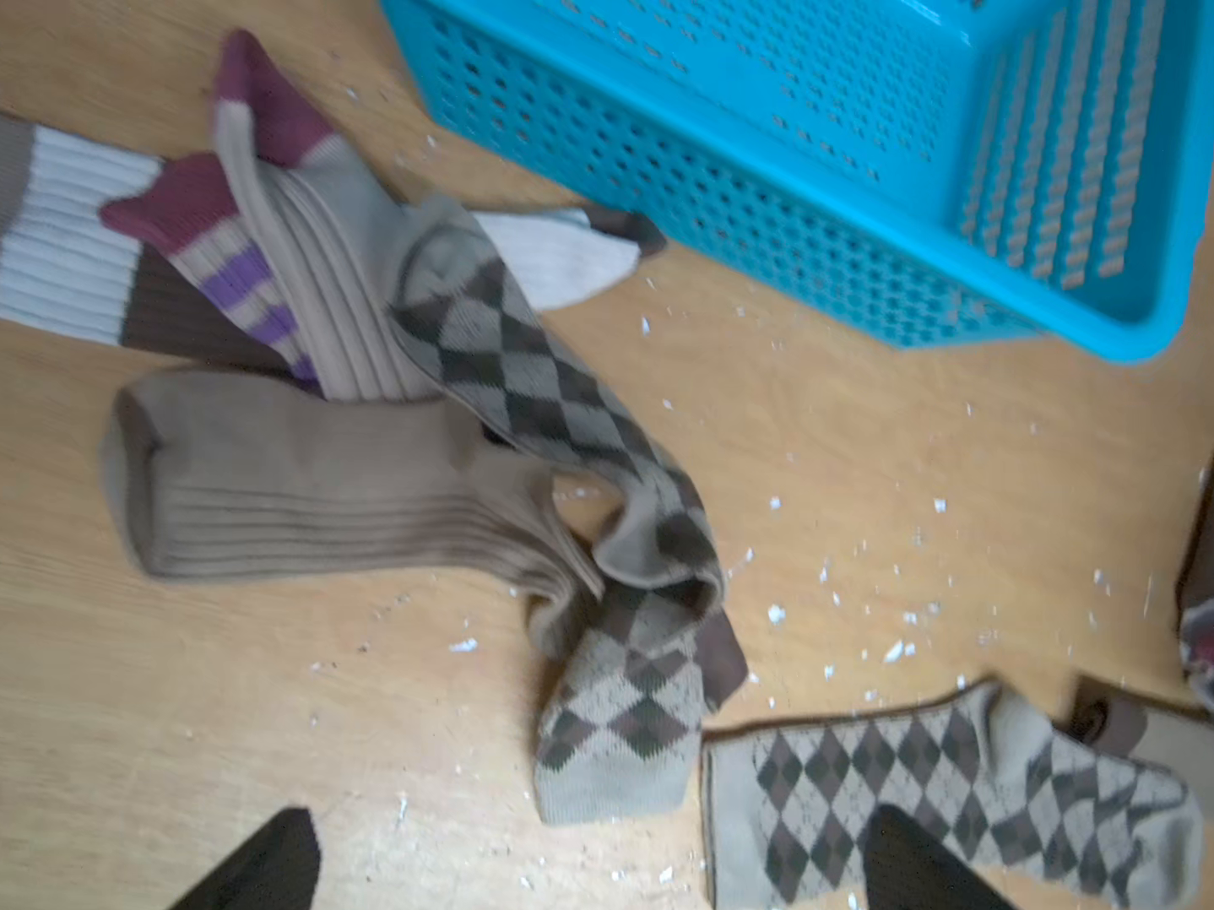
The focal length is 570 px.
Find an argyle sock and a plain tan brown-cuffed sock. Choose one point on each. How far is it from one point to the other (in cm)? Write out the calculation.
Argyle sock: at (1054, 810), depth ≈ 32.1 cm
Plain tan brown-cuffed sock: at (255, 479), depth ≈ 23.2 cm
Difference in the image plane ≈ 44.0 cm
Depth difference = 32.1 − 23.2 = 8.9 cm
Straight-line distance = √(difference in the image plane² + depth difference²) = √(44.0² + 8.9²) = 44.9 cm
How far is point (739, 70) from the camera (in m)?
0.301
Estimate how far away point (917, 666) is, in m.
0.310
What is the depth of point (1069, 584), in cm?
34.1
